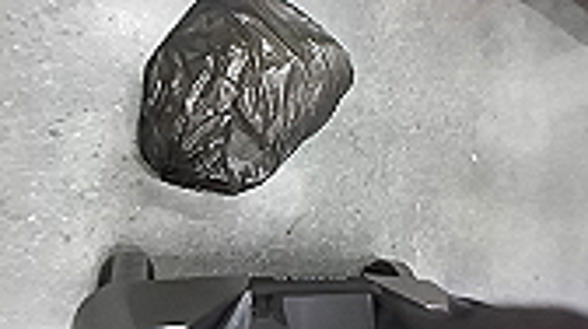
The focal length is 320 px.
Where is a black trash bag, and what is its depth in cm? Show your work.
Position in the image: (250, 71)
Edge pixels: (168, 39), (296, 149)
Span in the image = √((296 − 168)² + (149 − 39)²) = 169 px
Actual span ≈ 25.9 cm
Distance from the camera = focal length × actual span / span in the image = 320 × 25.9 / 169 = 49.0 cm
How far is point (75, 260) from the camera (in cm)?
55.6
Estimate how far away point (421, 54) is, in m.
0.953
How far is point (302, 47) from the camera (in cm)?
51.8
